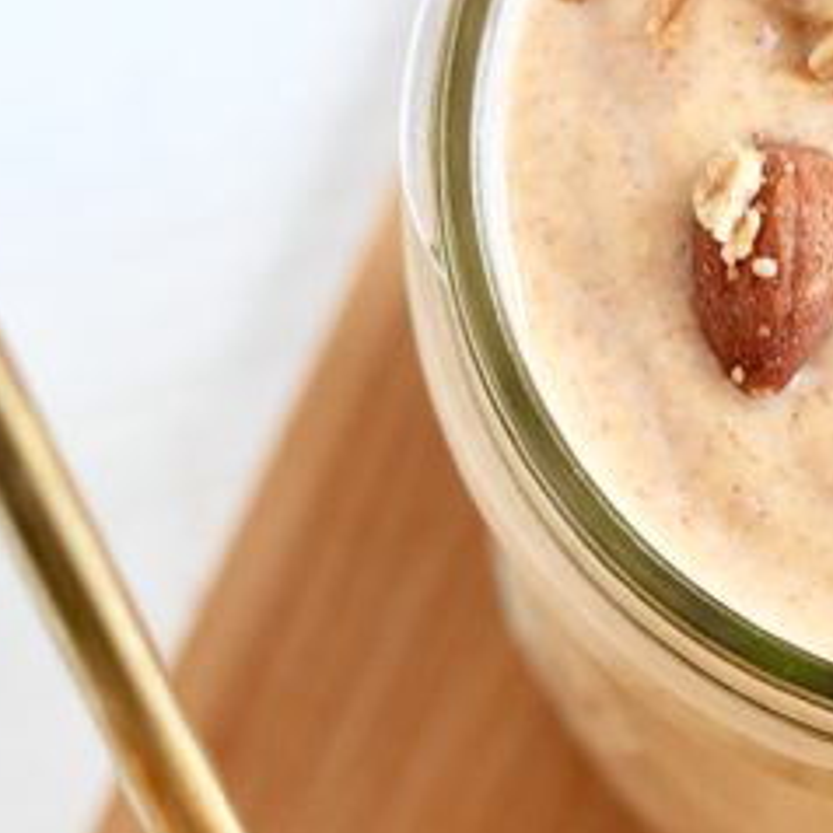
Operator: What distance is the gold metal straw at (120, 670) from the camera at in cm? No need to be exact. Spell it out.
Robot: Forty-one centimetres
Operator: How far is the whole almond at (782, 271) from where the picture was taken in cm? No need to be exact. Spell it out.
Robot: Forty-six centimetres
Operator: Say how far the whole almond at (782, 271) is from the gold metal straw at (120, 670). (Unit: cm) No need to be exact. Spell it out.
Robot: Eight centimetres
